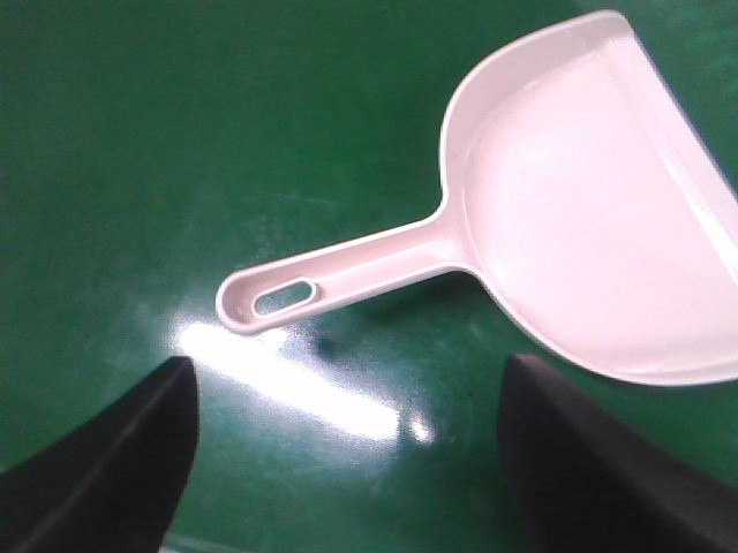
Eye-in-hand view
Prompt: Would you say the spot at 232,370 or the spot at 196,29 is farther from the camera?
Response: the spot at 196,29

Prompt: What's the distance to the spot at 437,271 from the camera position (cm)? No need to be exact.
Response: roughly 28cm

Prompt: The spot at 599,318 is how far from the camera (cm)? No need to be exact.
Response: roughly 33cm

Prompt: how far away is the spot at 319,210 from the camera in this shot
In cm, please. No need to be exact.
Response: roughly 38cm

